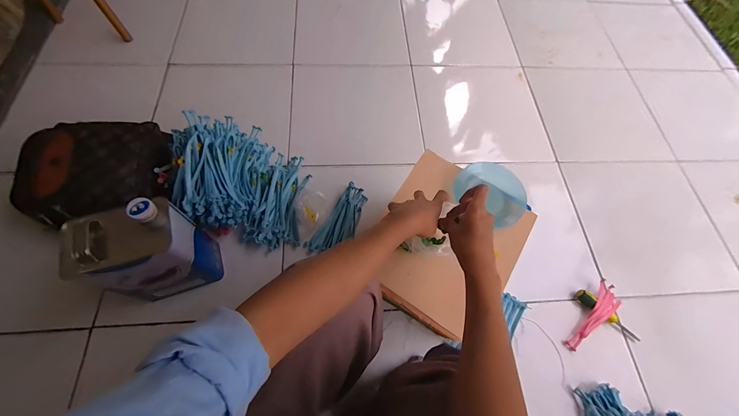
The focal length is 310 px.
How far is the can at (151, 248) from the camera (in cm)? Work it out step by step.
Edge pixels: (61, 278), (205, 231)
Physical span: about 29.8 cm
Apparent span = sqrt((205 - 61)^2 + (278 - 231)^2) = 151 px
Depth = focal length * physical span / apparent span = 310 * 29.8 / 151 = 61.2 cm
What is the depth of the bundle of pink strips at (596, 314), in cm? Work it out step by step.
Edge pixels: (613, 285), (573, 351)
Physical span: about 18.3 cm
Apparent span = sqrt((613 - 573)^2 + (351 - 285)^2) = 77 px
Depth = focal length * physical span / apparent span = 310 * 18.3 / 77 = 73.7 cm
